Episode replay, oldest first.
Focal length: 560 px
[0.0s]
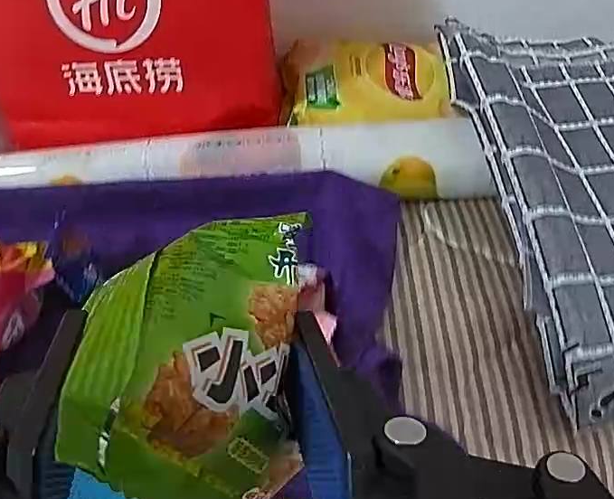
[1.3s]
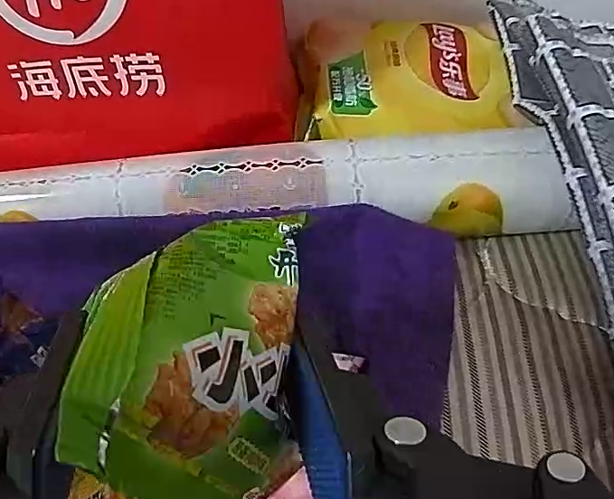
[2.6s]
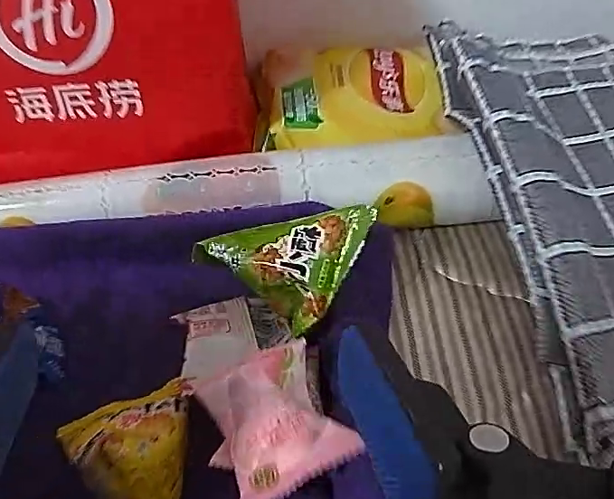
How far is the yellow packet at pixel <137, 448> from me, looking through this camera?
About 214 mm
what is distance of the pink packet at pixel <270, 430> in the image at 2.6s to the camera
About 207 mm
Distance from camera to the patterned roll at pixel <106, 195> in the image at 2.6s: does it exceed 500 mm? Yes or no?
No
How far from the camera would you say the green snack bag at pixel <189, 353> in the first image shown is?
About 99 mm
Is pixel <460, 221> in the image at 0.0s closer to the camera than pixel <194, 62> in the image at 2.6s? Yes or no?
No
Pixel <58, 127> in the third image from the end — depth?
About 411 mm
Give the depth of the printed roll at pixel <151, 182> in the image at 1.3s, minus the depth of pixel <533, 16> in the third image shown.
-151 mm
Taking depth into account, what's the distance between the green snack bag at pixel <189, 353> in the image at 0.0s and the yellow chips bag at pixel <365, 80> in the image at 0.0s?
About 383 mm
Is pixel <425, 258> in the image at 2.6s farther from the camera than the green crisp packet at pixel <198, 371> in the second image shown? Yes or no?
Yes
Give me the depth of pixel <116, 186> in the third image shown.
About 327 mm
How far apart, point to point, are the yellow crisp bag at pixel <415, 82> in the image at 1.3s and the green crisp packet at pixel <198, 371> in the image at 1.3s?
About 282 mm
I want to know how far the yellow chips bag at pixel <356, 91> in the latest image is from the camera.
About 398 mm
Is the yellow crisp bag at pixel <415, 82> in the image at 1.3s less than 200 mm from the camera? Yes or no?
No
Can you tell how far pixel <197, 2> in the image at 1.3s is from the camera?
About 243 mm
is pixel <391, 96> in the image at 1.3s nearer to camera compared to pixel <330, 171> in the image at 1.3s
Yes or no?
No
